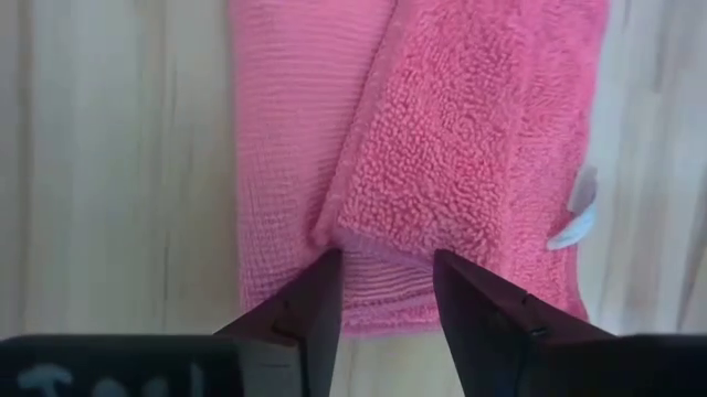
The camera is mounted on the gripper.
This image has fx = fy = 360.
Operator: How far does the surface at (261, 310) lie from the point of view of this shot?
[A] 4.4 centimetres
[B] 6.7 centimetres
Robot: [B]
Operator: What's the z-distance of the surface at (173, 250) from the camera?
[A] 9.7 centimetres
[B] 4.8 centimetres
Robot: [A]
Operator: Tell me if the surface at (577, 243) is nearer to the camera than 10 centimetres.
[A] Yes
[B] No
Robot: [B]
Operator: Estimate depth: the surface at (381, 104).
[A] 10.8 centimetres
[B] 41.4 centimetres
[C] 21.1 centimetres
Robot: [A]
